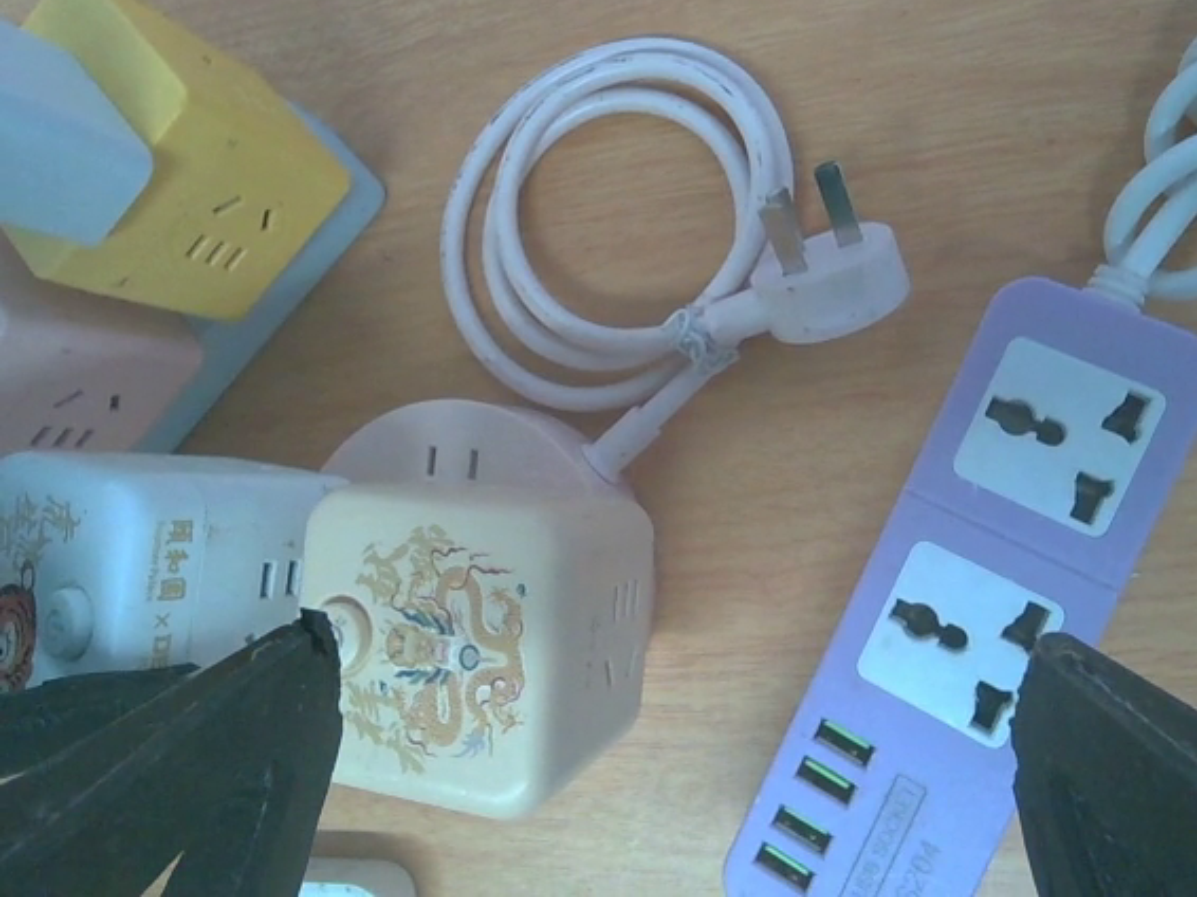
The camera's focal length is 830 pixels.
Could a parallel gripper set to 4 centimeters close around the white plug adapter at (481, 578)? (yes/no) no
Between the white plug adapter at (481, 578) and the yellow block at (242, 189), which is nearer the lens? The white plug adapter sits closer.
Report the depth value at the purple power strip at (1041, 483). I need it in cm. 17.7 centimeters from the camera.
